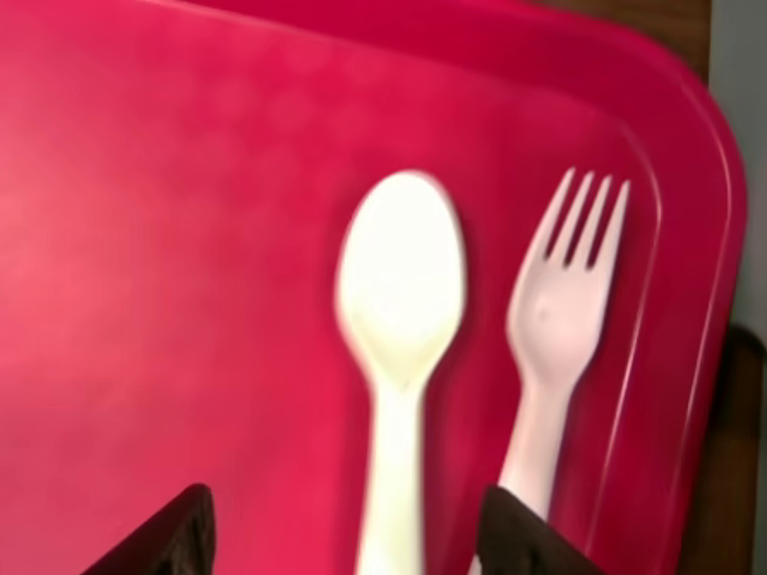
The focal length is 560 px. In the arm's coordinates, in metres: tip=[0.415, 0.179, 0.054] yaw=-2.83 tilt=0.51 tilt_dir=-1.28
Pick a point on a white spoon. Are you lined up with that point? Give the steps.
White spoon: pixel (400, 326)
Spot straight below the gripper: (344, 451)
Error right in the picture ~ 0.015 m
Error up in the picture ~ 0.034 m
Picture right, in the arm's axes = (cos(yaw), sin(yaw)) = (cos(-2.83), sin(-2.83)) = (-0.952, -0.307)
Picture up, in the arm's axes = (-sin(yaw), cos(yaw)) = (0.307, -0.952)
Move = error right * picture right + error up * picture up = 0.015 * (-0.952, -0.307) + 0.034 * (0.307, -0.952) = (-0.004, -0.037) m
New position = tip + move = (0.415, 0.179) + (-0.004, -0.037) = (0.411, 0.142) m
Distance to move = sqrt((-0.004)**2 + (-0.037)**2) = 0.037 m
Lined up (within 0.02 m)? 0.037 >= 0.02, so no
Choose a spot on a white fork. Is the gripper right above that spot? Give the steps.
White fork: pixel (556, 326)
Spot straight below the gripper: (344, 451)
Error right in the picture ~ 0.056 m
Error up in the picture ~ 0.034 m
Picture right, in the arm's axes = (cos(yaw), sin(yaw)) = (cos(-2.83), sin(-2.83)) = (-0.952, -0.307)
Picture up, in the arm's axes = (-sin(yaw), cos(yaw)) = (0.307, -0.952)
Move = error right * picture right + error up * picture up = 0.056 * (-0.952, -0.307) + 0.034 * (0.307, -0.952) = (-0.043, -0.050) m
New position = tip + move = (0.415, 0.179) + (-0.043, -0.050) = (0.372, 0.129) m
Distance to move = sqrt((-0.043)**2 + (-0.050)**2) = 0.066 m
Lined up (within 0.02 m)? 0.066 >= 0.02, so no
